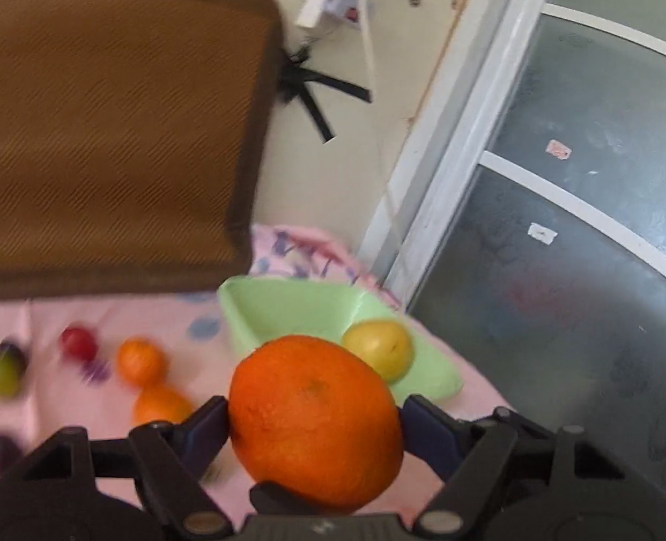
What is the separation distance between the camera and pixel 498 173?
1.718 feet

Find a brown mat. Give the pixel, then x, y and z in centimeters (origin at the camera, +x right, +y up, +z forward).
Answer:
(99, 124), at (-22.5, 14.9, 32.4)

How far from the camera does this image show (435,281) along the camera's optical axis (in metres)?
0.60

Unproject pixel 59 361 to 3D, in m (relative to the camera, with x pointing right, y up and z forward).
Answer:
(-0.194, -0.060, 0.229)

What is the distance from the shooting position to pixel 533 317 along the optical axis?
0.49m

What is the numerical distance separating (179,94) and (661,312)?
0.59 meters

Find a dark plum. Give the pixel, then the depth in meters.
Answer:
(0,451), 0.131 meters

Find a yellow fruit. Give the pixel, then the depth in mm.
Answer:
[378, 348], 316 mm

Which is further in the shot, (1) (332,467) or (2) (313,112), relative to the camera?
(2) (313,112)

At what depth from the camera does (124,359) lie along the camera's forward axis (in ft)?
0.77

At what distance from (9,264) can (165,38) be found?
26.6 cm

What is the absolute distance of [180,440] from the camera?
9.8cm

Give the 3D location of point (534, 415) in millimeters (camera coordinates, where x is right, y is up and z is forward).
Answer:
(283, -195, 479)

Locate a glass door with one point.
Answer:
(608,264)

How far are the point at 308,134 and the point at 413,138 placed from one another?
0.19 metres

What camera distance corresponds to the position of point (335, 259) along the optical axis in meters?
0.58

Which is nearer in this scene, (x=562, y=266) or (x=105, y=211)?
(x=105, y=211)

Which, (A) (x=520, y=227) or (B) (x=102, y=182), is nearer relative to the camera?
(B) (x=102, y=182)

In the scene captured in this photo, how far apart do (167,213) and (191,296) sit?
10.5 centimetres

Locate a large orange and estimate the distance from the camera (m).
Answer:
[316,419], 0.104 m

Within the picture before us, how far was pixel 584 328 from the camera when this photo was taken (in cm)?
43.2

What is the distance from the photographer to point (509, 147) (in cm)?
51.1

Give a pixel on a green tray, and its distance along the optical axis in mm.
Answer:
(292, 312), 376 mm
